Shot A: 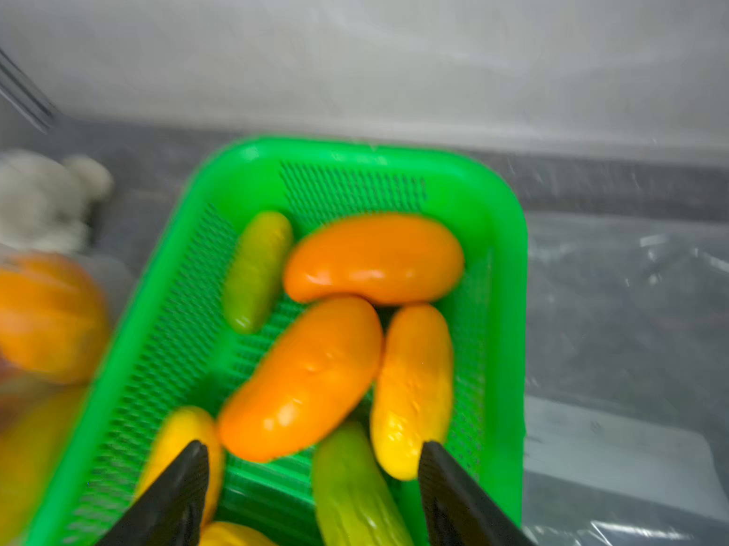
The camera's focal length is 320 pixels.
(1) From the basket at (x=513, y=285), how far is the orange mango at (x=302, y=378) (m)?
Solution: 0.147
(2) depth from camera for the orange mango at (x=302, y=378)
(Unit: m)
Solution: 0.217
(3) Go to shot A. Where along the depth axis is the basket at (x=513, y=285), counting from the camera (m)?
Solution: 0.209
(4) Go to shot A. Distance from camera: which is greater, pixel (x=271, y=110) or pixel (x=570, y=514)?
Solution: pixel (x=271, y=110)
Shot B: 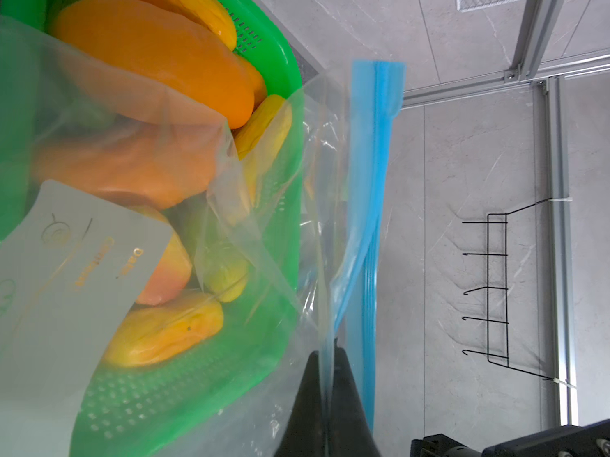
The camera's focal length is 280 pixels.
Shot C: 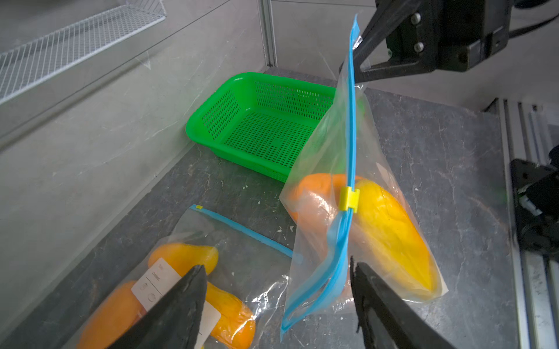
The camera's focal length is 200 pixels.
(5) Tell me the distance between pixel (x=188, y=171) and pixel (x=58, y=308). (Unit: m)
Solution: 0.322
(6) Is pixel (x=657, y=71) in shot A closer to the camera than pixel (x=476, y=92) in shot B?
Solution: Yes
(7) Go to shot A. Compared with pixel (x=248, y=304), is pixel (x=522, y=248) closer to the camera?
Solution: Yes
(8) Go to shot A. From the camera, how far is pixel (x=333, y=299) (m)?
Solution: 0.253
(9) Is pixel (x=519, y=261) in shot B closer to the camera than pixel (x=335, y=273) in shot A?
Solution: No
